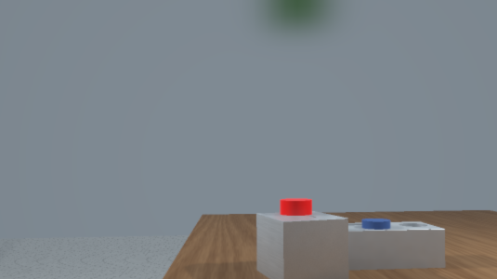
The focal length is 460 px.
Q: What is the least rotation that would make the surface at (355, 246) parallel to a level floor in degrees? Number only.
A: 90
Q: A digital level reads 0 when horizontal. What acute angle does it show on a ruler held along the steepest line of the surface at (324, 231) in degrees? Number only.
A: 90
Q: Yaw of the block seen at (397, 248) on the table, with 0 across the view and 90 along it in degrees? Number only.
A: 3
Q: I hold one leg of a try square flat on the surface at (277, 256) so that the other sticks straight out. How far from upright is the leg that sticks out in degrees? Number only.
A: 90
